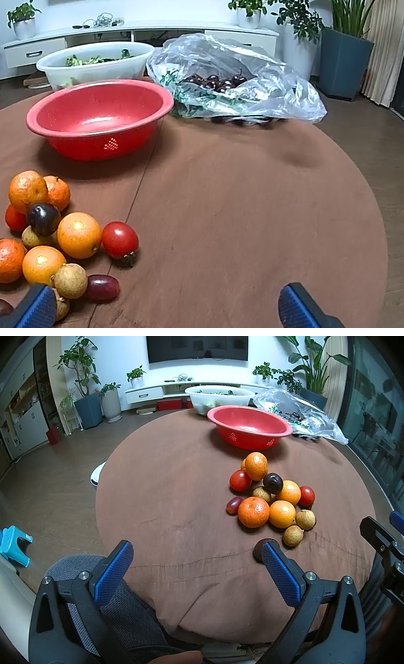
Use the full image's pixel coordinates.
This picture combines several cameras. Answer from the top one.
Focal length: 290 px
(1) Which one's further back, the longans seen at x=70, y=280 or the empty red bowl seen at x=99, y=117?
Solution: empty red bowl
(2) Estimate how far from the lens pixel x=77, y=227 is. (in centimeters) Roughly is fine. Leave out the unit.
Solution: 21
